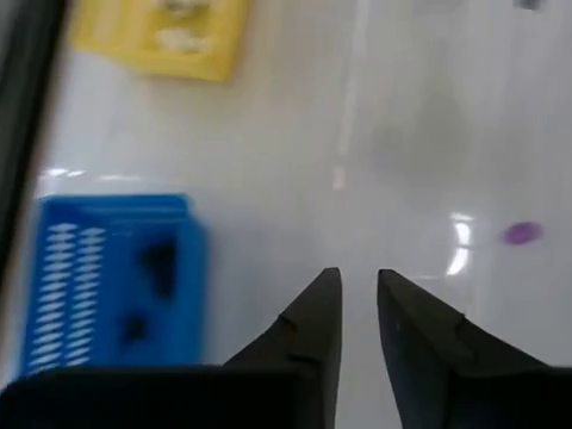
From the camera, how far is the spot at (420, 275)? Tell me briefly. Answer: The depth of the spot at (420, 275) is 268 mm.
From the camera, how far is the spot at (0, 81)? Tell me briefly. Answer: The depth of the spot at (0, 81) is 373 mm.
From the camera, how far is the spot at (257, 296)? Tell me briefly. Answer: The depth of the spot at (257, 296) is 295 mm.
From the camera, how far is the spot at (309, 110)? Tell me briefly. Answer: The depth of the spot at (309, 110) is 309 mm.
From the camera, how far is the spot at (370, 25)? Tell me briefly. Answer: The depth of the spot at (370, 25) is 309 mm.
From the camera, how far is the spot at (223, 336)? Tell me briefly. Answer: The depth of the spot at (223, 336) is 296 mm.
